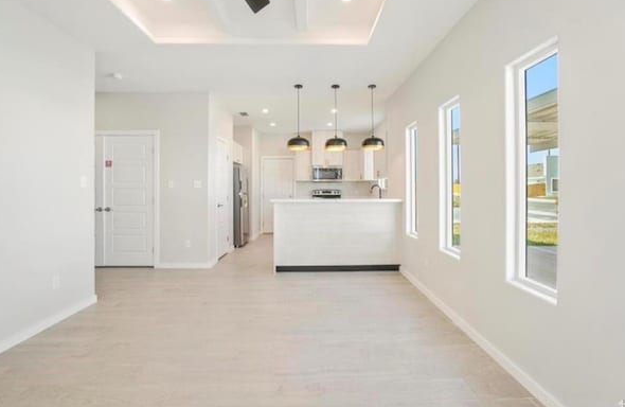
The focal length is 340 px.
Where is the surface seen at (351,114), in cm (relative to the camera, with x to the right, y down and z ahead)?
(79, -181, 698)

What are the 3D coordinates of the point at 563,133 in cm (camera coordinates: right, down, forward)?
(130, -36, 175)

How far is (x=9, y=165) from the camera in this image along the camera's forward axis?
2611 millimetres

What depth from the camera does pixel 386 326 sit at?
9.61 feet

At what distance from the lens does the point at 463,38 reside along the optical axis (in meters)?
2.86

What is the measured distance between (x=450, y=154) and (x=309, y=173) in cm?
554

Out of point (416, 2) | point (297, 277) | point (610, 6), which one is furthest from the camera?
point (297, 277)

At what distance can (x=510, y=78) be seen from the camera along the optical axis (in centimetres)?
226

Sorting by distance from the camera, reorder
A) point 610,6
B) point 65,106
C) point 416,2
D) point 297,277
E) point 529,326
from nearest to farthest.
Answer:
point 610,6 → point 529,326 → point 416,2 → point 65,106 → point 297,277

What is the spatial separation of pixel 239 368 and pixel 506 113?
247 centimetres

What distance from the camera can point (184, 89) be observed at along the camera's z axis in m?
5.10

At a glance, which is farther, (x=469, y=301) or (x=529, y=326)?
(x=469, y=301)

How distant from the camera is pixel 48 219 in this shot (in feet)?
9.81

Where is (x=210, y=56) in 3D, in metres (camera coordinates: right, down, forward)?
(-1.14, -1.64, 3.84)

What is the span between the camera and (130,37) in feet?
11.2

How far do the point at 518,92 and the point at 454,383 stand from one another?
1.91 meters

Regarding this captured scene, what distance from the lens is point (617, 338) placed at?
1.46 meters

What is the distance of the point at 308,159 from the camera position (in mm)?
8755

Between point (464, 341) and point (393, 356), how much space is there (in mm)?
653

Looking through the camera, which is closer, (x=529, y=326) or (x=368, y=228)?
(x=529, y=326)

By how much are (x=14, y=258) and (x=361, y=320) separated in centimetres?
285

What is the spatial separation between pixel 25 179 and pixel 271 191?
6553 mm

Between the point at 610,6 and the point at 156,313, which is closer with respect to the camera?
the point at 610,6
